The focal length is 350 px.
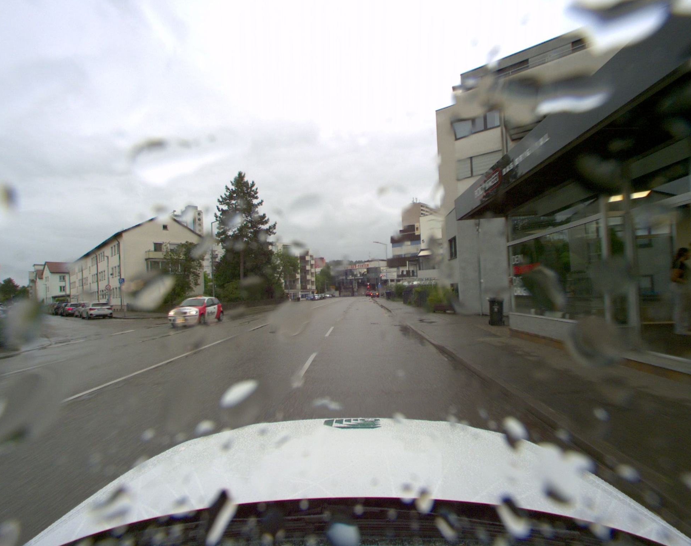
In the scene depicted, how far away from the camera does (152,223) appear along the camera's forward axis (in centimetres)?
4200

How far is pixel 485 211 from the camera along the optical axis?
9.04 metres

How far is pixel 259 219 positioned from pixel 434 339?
36798mm

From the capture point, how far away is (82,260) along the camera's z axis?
2373 inches

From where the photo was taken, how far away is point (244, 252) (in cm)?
4276

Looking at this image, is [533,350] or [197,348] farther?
[197,348]

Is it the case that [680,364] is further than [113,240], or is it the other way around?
[113,240]

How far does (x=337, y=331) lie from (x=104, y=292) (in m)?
43.5

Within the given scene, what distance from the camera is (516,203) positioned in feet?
27.2

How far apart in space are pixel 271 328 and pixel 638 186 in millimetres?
11854

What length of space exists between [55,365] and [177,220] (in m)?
39.6

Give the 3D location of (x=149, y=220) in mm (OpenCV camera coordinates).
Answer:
(-23447, -6110, 41730)

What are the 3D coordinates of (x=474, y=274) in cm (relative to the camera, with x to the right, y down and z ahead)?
(738, 10, 1974)

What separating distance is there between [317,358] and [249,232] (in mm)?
36413

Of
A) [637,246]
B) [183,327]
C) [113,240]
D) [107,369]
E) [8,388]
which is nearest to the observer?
[637,246]

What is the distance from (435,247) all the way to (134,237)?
134 ft

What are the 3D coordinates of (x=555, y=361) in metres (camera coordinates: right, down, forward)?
(3.56, 1.48, 5.79)

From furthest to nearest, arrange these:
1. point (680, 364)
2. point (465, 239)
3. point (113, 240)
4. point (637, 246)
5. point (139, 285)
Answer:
1. point (113, 240)
2. point (139, 285)
3. point (465, 239)
4. point (637, 246)
5. point (680, 364)

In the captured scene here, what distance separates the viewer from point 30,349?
38.4ft

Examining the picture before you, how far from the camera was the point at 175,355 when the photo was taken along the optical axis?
846 centimetres

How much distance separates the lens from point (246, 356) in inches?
318

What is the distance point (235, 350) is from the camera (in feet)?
29.3

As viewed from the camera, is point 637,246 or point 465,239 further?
point 465,239
